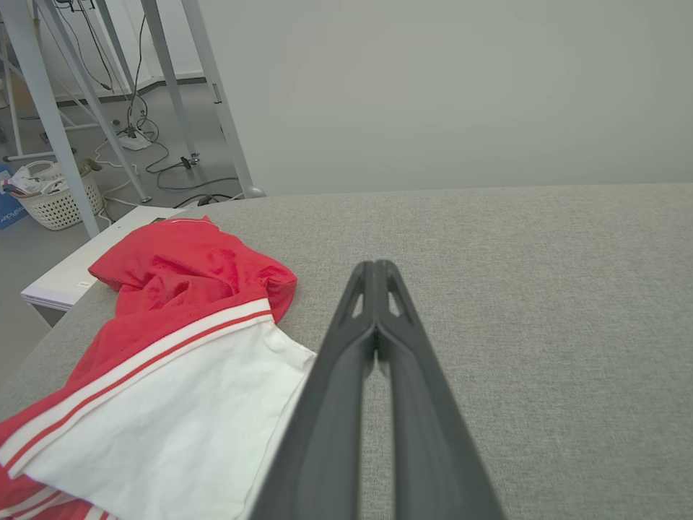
Can you see whether the point at (12, 139) or the point at (320, 175) is farther from the camera?
The point at (12, 139).

Can you see whether the point at (673, 477) or the point at (502, 248) is farther from the camera?
The point at (502, 248).

Can you see whether the point at (476, 128) or the point at (50, 261) is farther from the camera?
The point at (50, 261).

How far is it from the point at (12, 139) over to the point at (50, 261)? No need to be exact.
1547 mm.

How far away does the point at (297, 87) sit from the point where this was shot? No need to be exact.
607 mm.

Tell me how far it is between the point at (320, 175) and the point at (476, 128). No need to be exact.
308 mm.

